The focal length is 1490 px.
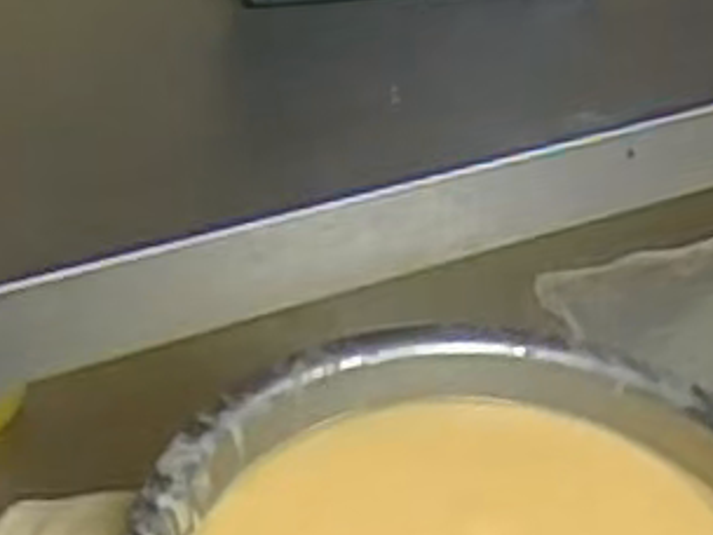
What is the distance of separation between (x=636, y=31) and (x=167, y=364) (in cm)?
35.2

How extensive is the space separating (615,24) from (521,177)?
11.4cm

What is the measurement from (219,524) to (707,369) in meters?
0.30

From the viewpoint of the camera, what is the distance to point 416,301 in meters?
0.89

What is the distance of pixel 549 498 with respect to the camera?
692 millimetres

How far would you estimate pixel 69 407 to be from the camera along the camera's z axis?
826mm

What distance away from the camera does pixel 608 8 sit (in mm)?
624

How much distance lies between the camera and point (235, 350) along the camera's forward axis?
33.97 inches

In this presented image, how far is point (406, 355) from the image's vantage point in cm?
73.0

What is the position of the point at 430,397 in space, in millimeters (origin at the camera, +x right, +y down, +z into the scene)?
(36, 63, 723)

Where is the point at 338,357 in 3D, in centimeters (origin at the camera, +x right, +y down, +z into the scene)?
(-0.9, 4.4, 72.5)

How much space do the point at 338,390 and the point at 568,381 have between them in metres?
0.12

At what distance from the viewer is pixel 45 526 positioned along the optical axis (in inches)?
28.20

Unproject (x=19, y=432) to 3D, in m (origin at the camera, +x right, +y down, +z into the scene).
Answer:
(-0.185, 0.091, 0.818)

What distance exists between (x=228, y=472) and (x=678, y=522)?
0.696 feet

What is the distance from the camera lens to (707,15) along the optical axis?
62.9cm

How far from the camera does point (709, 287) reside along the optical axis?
917 mm

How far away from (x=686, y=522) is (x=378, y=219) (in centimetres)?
27.3
